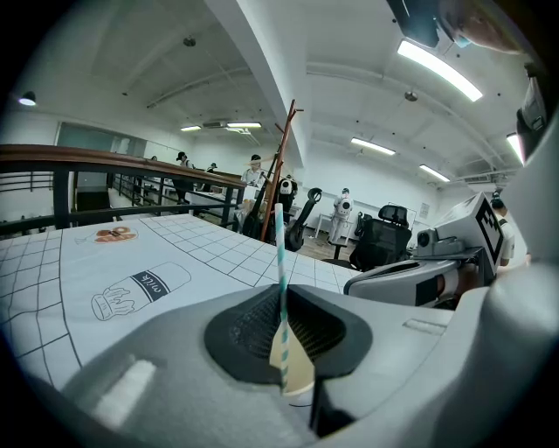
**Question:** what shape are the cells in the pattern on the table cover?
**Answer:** square

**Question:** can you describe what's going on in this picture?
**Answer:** it's a wide, fisheye view from a gripper over a table with a white grid-patterned cover that has food drawings on it. a striped straw stands up between the jaws, and behind it there's a big white room with robots, an office chair and a few people. long lights run along the ceiling.

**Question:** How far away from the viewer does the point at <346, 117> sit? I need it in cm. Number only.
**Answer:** 273

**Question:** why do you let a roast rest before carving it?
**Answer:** so it keeps its juices

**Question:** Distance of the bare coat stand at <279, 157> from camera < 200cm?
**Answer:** yes

